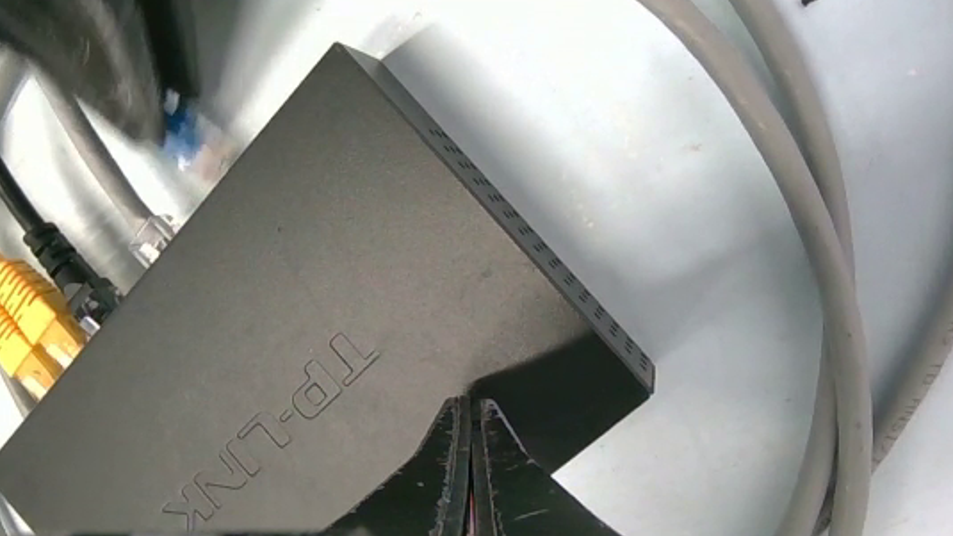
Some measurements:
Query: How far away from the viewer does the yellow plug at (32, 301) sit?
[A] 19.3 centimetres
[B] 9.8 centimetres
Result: A
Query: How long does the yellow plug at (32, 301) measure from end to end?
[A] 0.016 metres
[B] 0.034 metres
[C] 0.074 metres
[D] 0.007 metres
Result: B
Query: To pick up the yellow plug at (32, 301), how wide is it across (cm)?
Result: 1.4 centimetres
